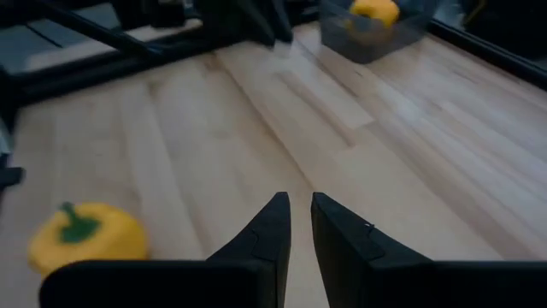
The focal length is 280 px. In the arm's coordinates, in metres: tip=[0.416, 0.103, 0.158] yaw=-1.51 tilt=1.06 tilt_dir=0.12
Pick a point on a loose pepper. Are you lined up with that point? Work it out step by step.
Loose pepper: at (85, 235)
Where the gripper would land, going straight down: (307, 304)
Offset right in the picture ≈ -0.168 m
Offset up in the picture ≈ 0.033 m
Picture right, in the arm's axes = (cos(yaw), sin(yaw)) = (cos(-1.51), sin(-1.51)) = (0.061, -0.998)
Picture up, in the arm's axes = (-sin(yaw), cos(yaw)) = (0.998, 0.061)
Move = offset right · picture right + offset up · picture up = -0.168 · (0.061, -0.998) + 0.033 · (0.998, 0.061) = (0.023, 0.170) m
Target = tip + move = (0.416, 0.103) + (0.023, 0.170) = (0.439, 0.273) m
Length of the move = √(0.023² + 0.170²) = 0.172 m
Lined up (within 0.02 m)? 0.172 ≥ 0.02, so no
